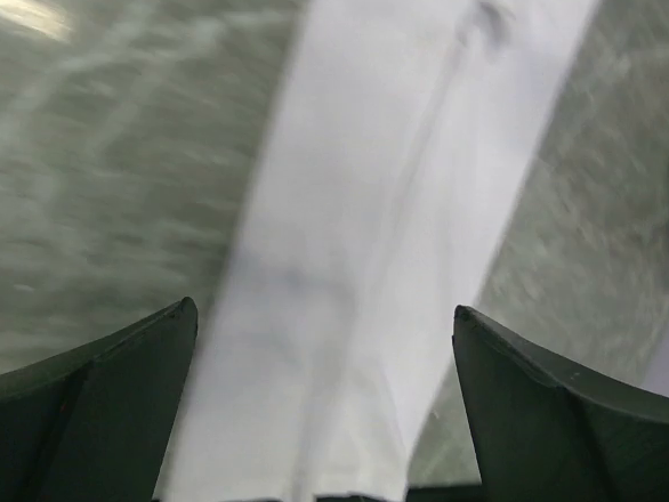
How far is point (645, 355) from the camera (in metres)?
0.611

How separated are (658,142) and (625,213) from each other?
8.5 cm

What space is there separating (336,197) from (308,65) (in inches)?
3.09

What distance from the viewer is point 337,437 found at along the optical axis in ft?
1.108

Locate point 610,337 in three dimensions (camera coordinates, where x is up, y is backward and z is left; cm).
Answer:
(-10.6, -53.7, -33.9)

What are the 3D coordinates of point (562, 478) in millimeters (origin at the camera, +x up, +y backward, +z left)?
(-38, -73, -38)

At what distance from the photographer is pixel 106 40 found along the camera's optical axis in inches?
7.89

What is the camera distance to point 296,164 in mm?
263

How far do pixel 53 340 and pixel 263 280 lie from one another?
11.2 cm

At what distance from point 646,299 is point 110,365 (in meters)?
0.652

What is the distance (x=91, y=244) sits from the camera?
218mm

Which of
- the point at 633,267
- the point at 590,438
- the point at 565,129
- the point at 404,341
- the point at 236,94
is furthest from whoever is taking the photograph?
the point at 633,267

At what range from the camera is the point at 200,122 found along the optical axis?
9.04 inches

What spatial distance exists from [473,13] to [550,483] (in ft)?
1.005

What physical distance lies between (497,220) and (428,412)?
17.6cm

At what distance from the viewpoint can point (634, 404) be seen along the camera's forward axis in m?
0.068

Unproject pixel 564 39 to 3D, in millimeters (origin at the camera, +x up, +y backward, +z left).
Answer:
(169, -354, -184)

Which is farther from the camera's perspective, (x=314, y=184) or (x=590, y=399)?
(x=314, y=184)

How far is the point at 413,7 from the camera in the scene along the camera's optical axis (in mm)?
276

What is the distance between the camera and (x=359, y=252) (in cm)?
30.3

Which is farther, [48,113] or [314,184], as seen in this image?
[314,184]

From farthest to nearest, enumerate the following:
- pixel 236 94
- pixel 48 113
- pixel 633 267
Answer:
pixel 633 267
pixel 236 94
pixel 48 113
